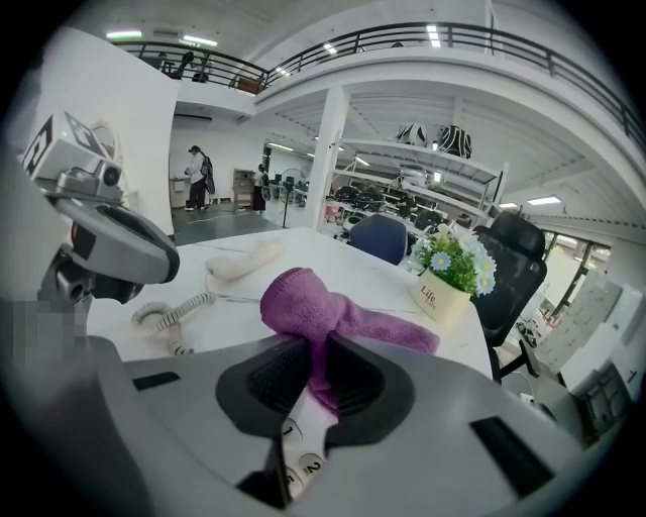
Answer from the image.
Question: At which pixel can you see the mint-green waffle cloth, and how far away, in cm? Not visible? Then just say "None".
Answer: None

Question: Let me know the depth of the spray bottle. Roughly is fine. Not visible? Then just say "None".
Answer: None

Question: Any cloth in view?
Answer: Yes

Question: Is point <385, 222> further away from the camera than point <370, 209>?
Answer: No

